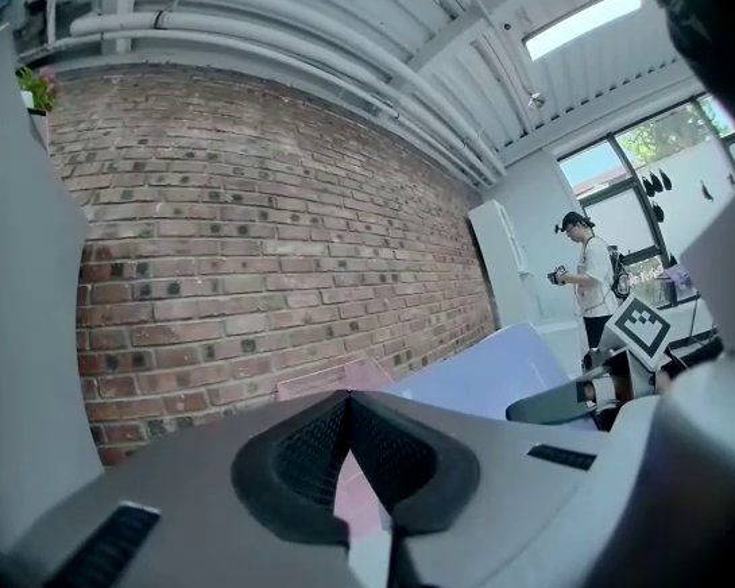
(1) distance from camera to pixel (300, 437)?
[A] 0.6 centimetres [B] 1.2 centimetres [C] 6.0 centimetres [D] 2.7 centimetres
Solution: [C]
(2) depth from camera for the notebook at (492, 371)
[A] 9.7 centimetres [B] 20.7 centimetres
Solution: [B]
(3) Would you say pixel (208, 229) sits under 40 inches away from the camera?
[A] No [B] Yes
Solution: [B]
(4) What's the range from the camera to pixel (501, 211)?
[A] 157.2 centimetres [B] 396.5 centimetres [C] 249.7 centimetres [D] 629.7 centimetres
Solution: [A]
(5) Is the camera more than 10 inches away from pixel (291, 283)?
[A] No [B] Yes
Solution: [B]
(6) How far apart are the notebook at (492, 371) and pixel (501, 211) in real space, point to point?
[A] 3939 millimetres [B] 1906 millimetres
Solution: [B]
